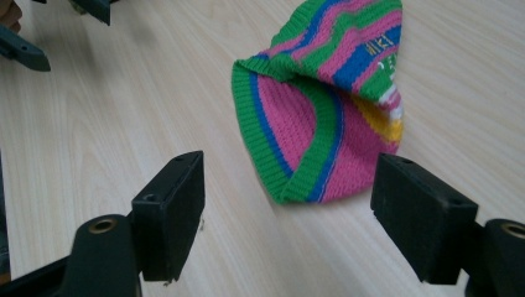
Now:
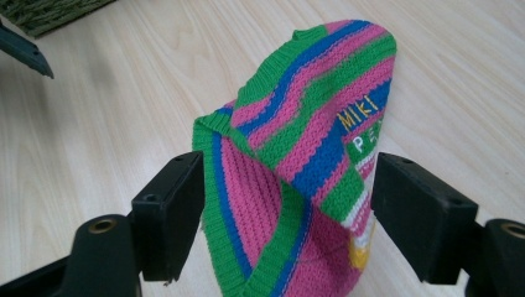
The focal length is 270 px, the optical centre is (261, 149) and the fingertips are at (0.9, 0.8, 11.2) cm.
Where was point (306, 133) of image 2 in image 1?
[341, 44]
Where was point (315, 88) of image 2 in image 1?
[344, 18]
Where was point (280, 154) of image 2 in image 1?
[320, 60]
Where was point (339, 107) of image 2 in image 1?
[362, 40]
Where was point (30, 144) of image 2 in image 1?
[77, 90]
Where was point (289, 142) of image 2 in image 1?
[327, 53]
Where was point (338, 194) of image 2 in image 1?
[374, 81]
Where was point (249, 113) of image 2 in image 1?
[286, 47]
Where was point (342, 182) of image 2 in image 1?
[375, 75]
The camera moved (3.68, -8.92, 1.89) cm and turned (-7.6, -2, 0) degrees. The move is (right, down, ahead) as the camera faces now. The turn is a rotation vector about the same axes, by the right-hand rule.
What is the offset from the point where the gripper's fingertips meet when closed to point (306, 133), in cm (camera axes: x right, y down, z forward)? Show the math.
Match in image 1: (341, 44)
Lens distortion: small
Without the rotation = (341, 44) rotated by (7.6, 2, 0) degrees = (357, -1)
Disparity in y = -1 - 133 = -134 px
Pixels from centre = -1 - 149 = -150 px
Depth = (focal length × move down - pixels from centre × move ahead) / disparity = (270 × (-8.92) - (-150) × 1.89) / (-134) = (-2408.4 - (-283.5)) / (-134) = -2124.9 / (-134) = 15.9 cm
Right of the camera = (x - centre x) × depth / focal length = (306 - 261) × 15.9 / 270 = 2.6 cm
Down from the camera = (y - centre y) × depth / focal length = (133 - 149) × 15.9 / 270 = -0.9 cm
Offset = (right, down, depth) - fingertips = (2.6, -0.9, 15.9) - (0.9, 0.8, 11.2) = (1.7, -1.7, 4.7) cm
Between the fingers? no
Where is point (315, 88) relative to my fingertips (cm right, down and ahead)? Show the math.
Match in image 1: (344, 18)
Lens distortion: small
Without the rotation = (344, 18) rotated by (7.6, 2, 0) degrees = (362, -32)
Disparity in y = -32 - 88 = -120 px
Pixels from centre = -32 - 149 = -181 px
Depth = (focal length × move down - pixels from centre × move ahead) / disparity = (270 × (-8.92) - (-181) × 1.89) / (-120) = (-2408.4 - (-342.09)) / (-120) = -2066.31 / (-120) = 17.2 cm
Right of the camera = (x - centre x) × depth / focal length = (315 - 261) × 17.2 / 270 = 3.4 cm
Down from the camera = (y - centre y) × depth / focal length = (88 - 149) × 17.2 / 270 = -3.9 cm
Offset = (right, down, depth) - fingertips = (3.4, -3.9, 17.2) - (0.9, 0.8, 11.2) = (2.5, -4.7, 6.0) cm
Between the fingers? no
